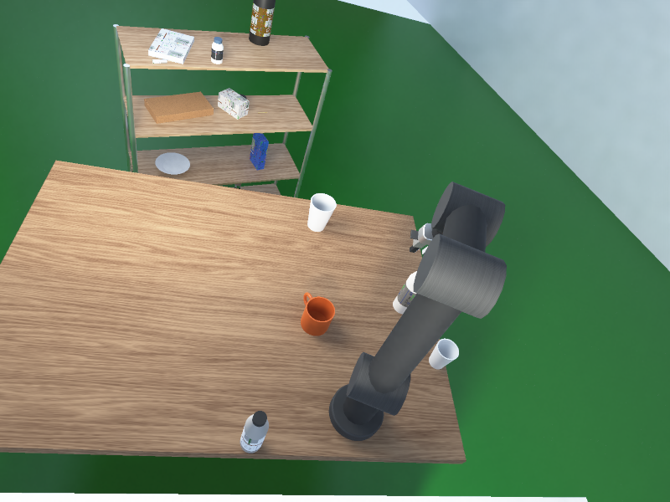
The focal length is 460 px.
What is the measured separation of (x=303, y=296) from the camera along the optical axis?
1.344 m

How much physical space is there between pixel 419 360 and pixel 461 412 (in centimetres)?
142.9

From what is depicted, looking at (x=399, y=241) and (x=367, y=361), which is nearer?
(x=367, y=361)

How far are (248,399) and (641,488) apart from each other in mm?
2058

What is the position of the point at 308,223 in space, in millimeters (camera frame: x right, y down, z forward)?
(-90, -93, 1569)

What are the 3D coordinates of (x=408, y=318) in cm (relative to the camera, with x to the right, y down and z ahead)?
(13.5, 12.4, 84.3)

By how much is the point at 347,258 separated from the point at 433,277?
2.708 feet

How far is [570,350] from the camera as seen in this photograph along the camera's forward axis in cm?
257.2

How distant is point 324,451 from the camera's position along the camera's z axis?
3.660ft

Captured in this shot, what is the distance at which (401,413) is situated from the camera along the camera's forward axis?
48.42 inches

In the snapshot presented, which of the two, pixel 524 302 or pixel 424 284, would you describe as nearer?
pixel 424 284

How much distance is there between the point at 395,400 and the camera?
3.290 feet

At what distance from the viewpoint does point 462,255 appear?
0.725m

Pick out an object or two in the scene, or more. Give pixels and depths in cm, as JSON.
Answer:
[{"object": "bottle", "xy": [255, 432], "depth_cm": 98.2}, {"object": "mug", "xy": [317, 312], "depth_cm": 136.2}, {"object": "cup", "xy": [446, 350], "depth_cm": 134.7}]

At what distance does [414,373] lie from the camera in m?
1.319

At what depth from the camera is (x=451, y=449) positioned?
1202mm

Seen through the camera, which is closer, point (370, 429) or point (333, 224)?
point (370, 429)

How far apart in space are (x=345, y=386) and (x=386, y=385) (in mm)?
249
